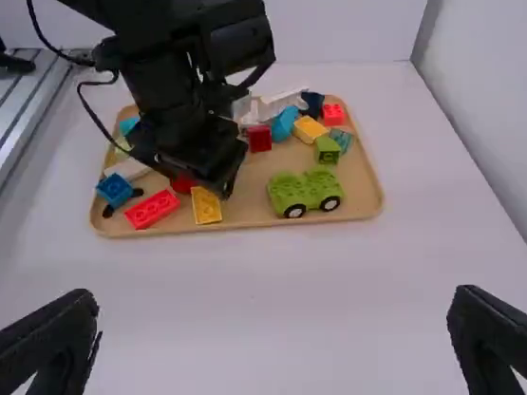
Where should a text box go to avoid covering the wooden tray @ (366,211), right or left?
Answer: left
Which half of the photo could be discarded by mistake without losing the blue block @ (114,189), right or left?
Answer: right
Which way should the blue block @ (114,189) slide to reach the farther side edge of the photo, right or left?
Answer: right
Would the wooden tray @ (366,211) be left of centre in a horizontally flipped copy of this image?
Answer: yes
